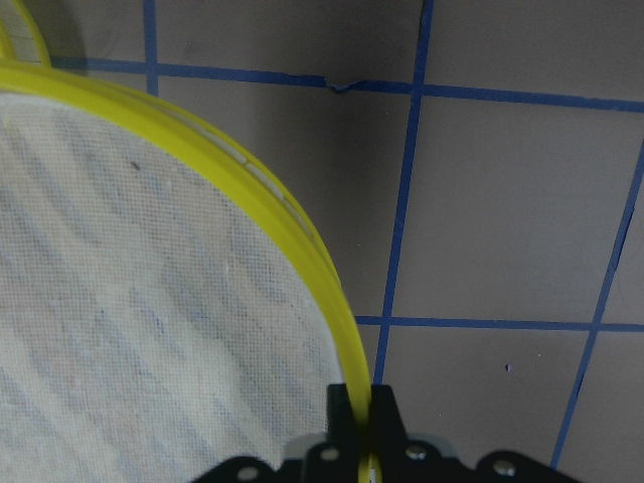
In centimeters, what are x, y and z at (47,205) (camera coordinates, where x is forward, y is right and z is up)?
(18.9, -11.2, 1.5)

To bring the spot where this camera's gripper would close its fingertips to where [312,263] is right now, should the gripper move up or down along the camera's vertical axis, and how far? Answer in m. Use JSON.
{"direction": "up", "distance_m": 0.051}

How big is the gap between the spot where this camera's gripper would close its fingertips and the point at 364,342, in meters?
0.36

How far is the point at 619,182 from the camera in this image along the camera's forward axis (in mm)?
475

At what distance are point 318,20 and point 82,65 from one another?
0.687 ft

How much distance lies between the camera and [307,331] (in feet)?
0.63

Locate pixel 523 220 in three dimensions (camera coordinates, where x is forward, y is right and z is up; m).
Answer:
(0.481, 0.205, 0.021)

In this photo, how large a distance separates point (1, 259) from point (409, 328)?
0.40 metres

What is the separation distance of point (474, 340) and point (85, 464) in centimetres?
41.1

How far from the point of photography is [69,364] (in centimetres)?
21.7

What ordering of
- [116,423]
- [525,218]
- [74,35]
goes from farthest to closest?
[525,218]
[74,35]
[116,423]

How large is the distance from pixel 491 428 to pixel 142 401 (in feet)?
1.55

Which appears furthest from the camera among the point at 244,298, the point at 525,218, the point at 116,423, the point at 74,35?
the point at 525,218

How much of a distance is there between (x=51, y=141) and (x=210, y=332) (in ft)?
0.32

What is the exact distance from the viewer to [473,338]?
522mm

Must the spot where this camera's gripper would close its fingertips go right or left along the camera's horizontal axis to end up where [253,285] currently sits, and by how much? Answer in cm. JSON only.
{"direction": "left", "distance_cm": 4.1}

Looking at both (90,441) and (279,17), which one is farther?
(279,17)

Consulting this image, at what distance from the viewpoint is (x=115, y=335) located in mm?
213

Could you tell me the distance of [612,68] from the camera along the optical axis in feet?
1.44

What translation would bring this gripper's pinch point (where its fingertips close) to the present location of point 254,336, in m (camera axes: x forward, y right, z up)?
(0.042, -0.042, 0.017)

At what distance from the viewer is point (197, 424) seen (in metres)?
0.22

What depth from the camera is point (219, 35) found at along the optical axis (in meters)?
0.41

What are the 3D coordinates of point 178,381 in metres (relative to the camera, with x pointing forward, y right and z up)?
(0.214, -0.067, -0.064)

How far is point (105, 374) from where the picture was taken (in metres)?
0.22

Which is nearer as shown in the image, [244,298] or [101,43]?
[244,298]

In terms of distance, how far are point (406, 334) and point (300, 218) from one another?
1.271 ft

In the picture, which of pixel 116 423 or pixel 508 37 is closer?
pixel 116 423
